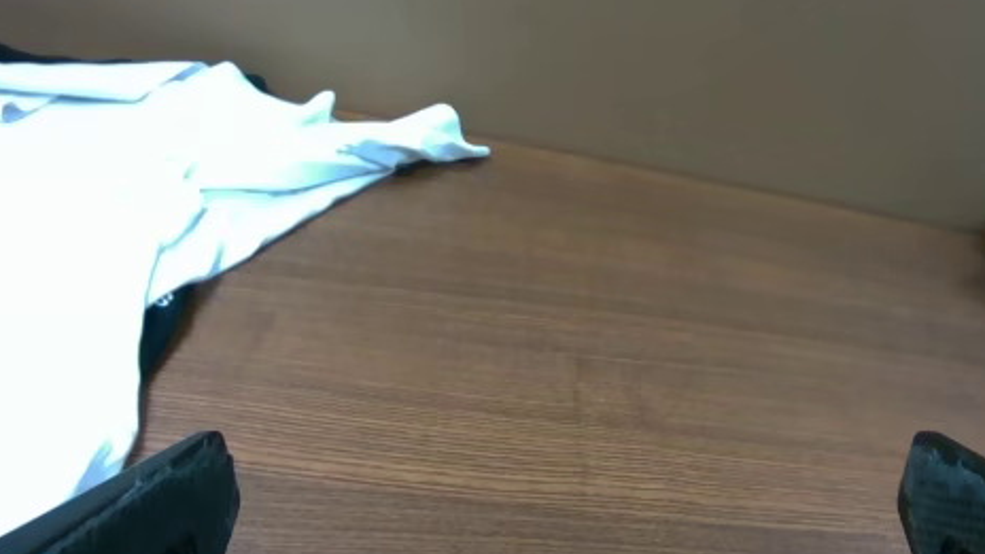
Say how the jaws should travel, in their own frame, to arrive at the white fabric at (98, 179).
left: 27.2 cm, down: 7.7 cm and forward: 28.9 cm
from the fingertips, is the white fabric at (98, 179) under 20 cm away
nope
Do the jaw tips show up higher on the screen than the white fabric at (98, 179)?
nope
